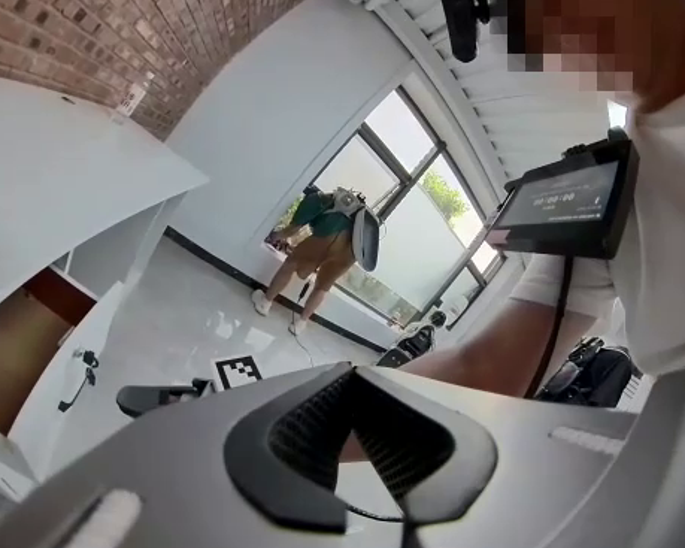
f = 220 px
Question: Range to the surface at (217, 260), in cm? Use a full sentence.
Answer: The estimated depth of the surface at (217, 260) from the camera is 190.7 cm.

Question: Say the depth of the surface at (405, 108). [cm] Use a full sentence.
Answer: The z-distance from the camera to the surface at (405, 108) is 215.8 cm.

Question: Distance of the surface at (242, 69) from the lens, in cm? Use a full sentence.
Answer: The range from the camera to the surface at (242, 69) is 131.1 cm.

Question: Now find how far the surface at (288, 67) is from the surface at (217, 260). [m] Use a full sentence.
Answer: In the real scene, the surface at (217, 260) and the surface at (288, 67) are separated by 1.788 m, point to point.

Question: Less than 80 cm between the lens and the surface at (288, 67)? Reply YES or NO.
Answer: NO

